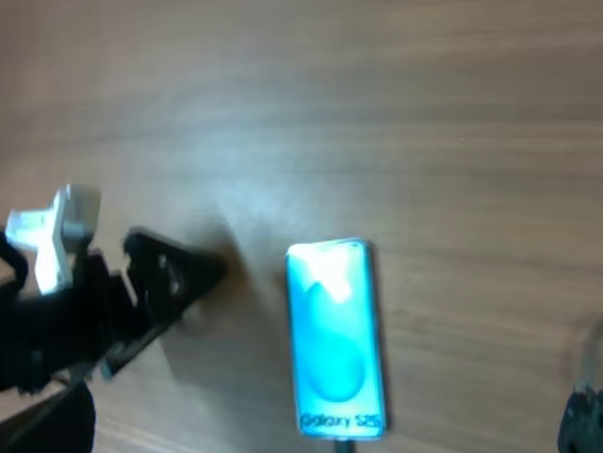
Am I, at my fingertips, closer than 25 in to the phone at (335,329)? (Y/N)
=> Y
